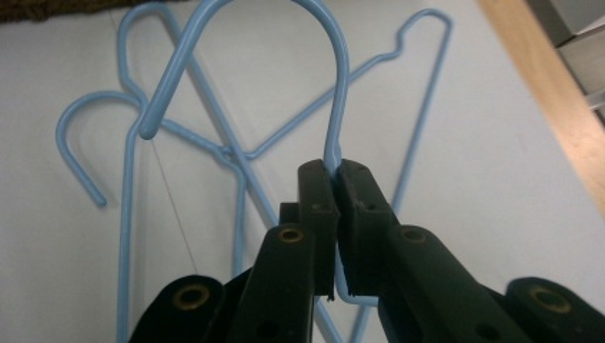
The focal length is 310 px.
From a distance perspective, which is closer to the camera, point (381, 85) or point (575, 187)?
point (381, 85)

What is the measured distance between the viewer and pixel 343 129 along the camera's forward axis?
0.211 m

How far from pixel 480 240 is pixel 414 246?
0.179m

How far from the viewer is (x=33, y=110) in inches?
6.54

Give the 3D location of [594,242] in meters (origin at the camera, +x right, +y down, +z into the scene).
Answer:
(0.228, 0.055, 0.239)

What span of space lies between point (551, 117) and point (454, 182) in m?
0.159

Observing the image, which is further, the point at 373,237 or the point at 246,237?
the point at 246,237

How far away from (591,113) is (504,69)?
0.420 ft

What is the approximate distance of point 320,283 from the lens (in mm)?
79

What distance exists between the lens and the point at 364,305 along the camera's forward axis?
0.181 m

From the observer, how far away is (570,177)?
0.825 feet

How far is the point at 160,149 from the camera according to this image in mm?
177

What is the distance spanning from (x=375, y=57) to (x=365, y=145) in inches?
2.78

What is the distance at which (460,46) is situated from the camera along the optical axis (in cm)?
26.0

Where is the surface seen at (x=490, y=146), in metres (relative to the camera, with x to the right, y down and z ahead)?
(0.147, -0.020, 0.239)

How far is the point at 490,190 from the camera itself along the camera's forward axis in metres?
0.228

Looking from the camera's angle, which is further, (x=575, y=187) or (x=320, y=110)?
(x=575, y=187)

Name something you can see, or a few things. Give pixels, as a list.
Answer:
- blue wire hanger (336, 86)
